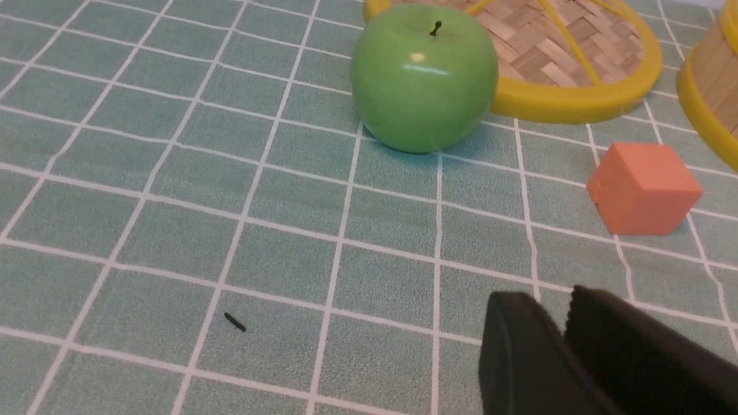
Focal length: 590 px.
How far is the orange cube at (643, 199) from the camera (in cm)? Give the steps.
Real size ≈ 4.8 cm
Edge pixels: (643, 234), (645, 143)
Apparent size = √((645 - 643)² + (234 - 143)²) = 91 px
Distance = focal length · real size / apparent size = 590 · 4.8 / 91 = 31.1 cm
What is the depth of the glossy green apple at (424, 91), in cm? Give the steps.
Real size ≈ 7.6 cm
Edge pixels: (424, 4), (424, 152)
Apparent size = 152 - 4 = 148 px
Distance = focal length · real size / apparent size = 590 · 7.6 / 148 = 30.3 cm
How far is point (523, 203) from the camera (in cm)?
32.0
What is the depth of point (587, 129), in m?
0.377
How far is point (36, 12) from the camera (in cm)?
36.6
